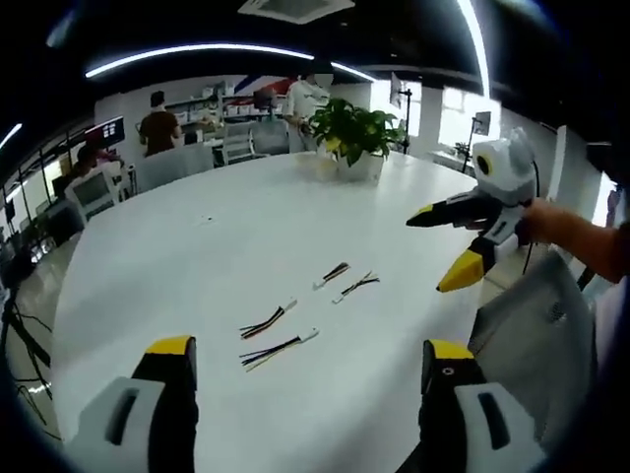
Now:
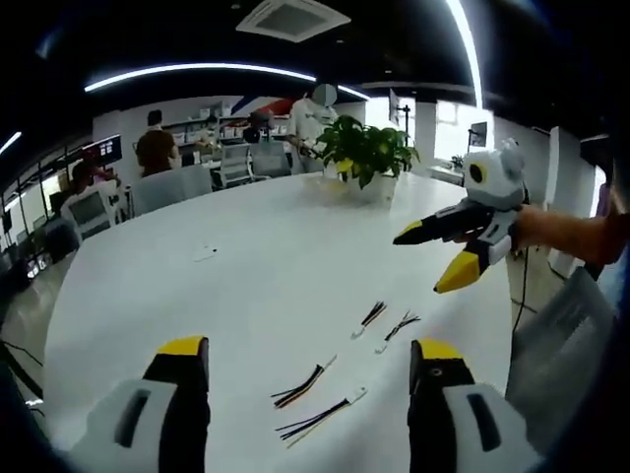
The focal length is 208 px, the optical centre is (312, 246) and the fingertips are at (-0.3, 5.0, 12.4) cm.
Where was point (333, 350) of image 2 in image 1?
[293, 295]
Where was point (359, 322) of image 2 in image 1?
[321, 277]
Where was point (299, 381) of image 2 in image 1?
[263, 320]
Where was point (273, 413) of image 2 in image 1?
[239, 342]
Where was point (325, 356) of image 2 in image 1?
[287, 301]
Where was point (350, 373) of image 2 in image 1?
[307, 317]
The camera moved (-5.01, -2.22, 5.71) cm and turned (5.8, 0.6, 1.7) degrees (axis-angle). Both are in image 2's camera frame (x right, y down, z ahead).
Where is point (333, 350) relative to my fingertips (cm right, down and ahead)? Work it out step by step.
Match in image 1: (293, 295)
Lens distortion: small
Without the rotation = (293, 295) rotated by (-5.8, -0.6, -1.7) degrees = (292, 319)
Shift in x = 292 - 333 = -41 px
Pixels from centre = 292 - 312 = -20 px
Depth = (focal length * move right - pixels from centre * move ahead) / shift = (208 * (-5.01) - (-20) * 5.71) / (-41) = (-1042.08 - (-114.2)) / (-41) = -927.88 / (-41) = 22.6 cm
Right of the camera ≈ 2.5 cm
Down from the camera ≈ 12.4 cm
Offset = (right, down, depth) - fingertips = (2.5, 12.4, 22.6) - (-0.3, 5.0, 12.4) = (2.8, 7.4, 10.2) cm
Between the fingers? no
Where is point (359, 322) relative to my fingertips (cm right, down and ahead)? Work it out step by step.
Match in image 1: (321, 277)
Lens distortion: too large to triangulate
Estimated depth ≈ 27.2 cm
Right of the camera ≈ 6.6 cm
Down from the camera ≈ 10.7 cm
Offset = (right, down, depth) - fingertips = (6.6, 10.7, 27.2) - (-0.3, 5.0, 12.4) = (6.9, 5.7, 14.8) cm
Between the fingers? no
